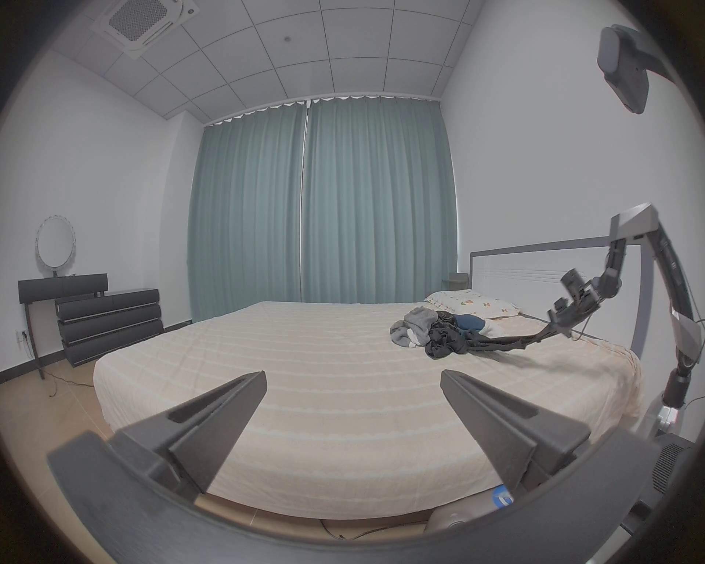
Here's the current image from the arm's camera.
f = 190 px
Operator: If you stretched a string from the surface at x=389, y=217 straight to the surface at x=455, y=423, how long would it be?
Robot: 187.1 cm
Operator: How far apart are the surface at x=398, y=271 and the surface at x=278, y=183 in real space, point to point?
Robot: approx 163.8 cm
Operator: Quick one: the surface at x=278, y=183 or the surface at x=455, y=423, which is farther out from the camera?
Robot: Farther: the surface at x=278, y=183
